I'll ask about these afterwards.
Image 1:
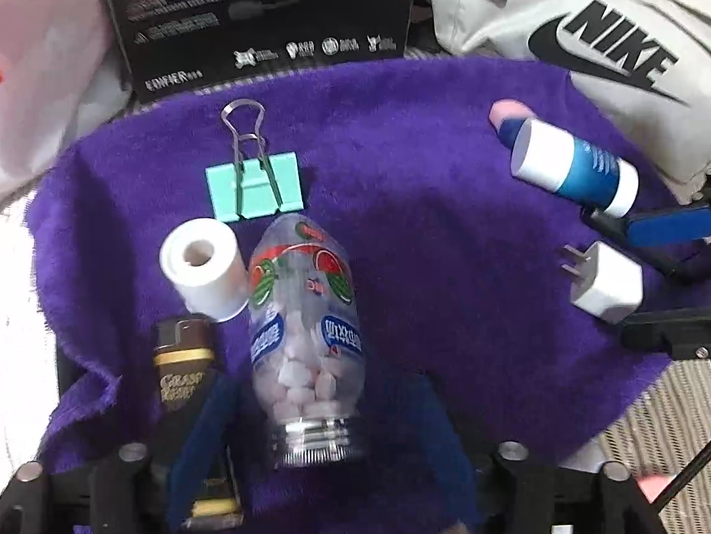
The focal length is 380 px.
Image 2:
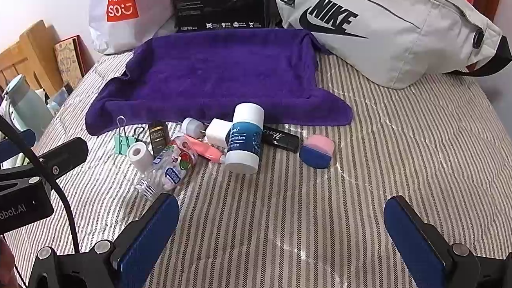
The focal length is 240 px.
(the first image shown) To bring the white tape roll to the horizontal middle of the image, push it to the right.
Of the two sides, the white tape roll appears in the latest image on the left.
